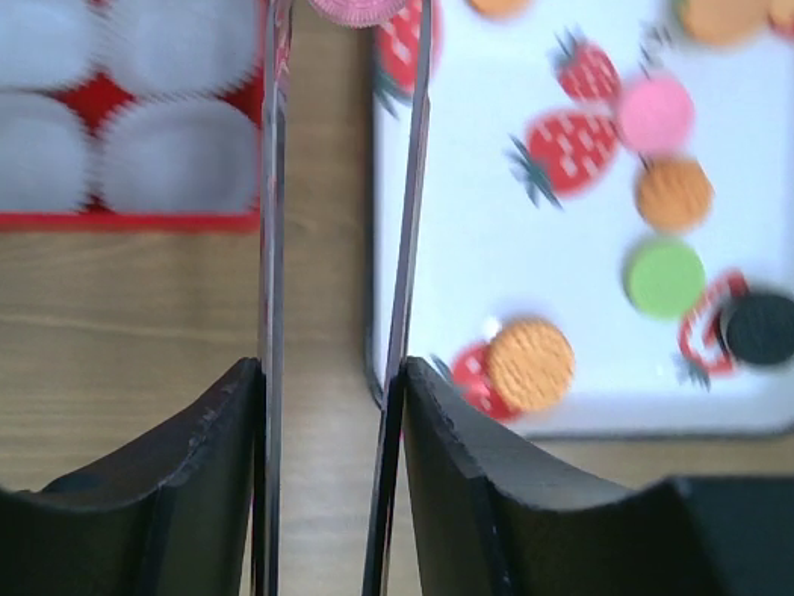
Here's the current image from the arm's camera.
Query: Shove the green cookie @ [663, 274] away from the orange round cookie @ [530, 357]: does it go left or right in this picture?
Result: right
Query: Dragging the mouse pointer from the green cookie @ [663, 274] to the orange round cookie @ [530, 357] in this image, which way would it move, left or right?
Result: left
